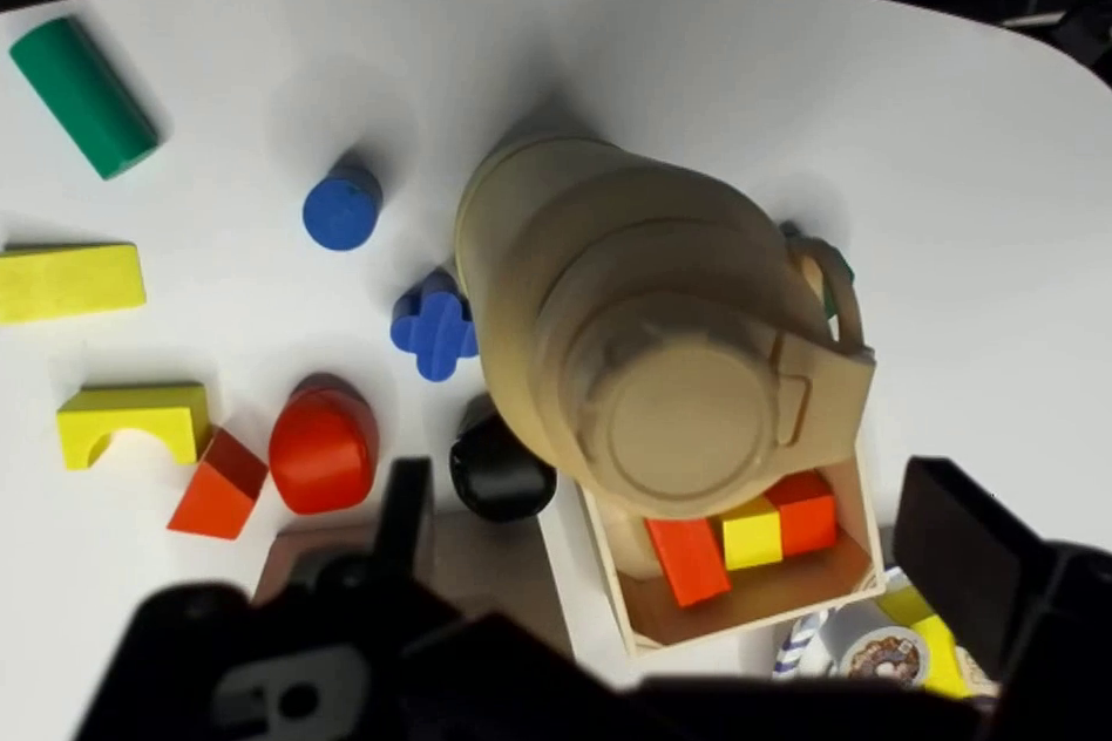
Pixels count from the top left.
Prompt: After turning the image a quarter turn counterclockwise, would the beige bottle located at (678, 383) sit below or above the dark green block located at (68, 73)?
Response: Above.

Prompt: Compared with the beige bottle located at (678, 383), does the yellow block located at (42, 280) need the focus ring turned more toward minimum focus?
Response: No.

Prompt: Imagine arms parked at each side of the frame. Which arm, left or right, would need to stretch more to reach the wooden box located at (829, 577)?
Response: Left.

Prompt: With the camera turned upside down around its lens axis, which side of the dark green block located at (68, 73) would the beige bottle located at (678, 383) be on, left or right?
Response: Left.

Prompt: Under the convention that brightness falls off with distance from the lens in a depth image, which object shows up more brightly, the yellow block located at (42, 280) or the beige bottle located at (678, 383)?
Response: The beige bottle.

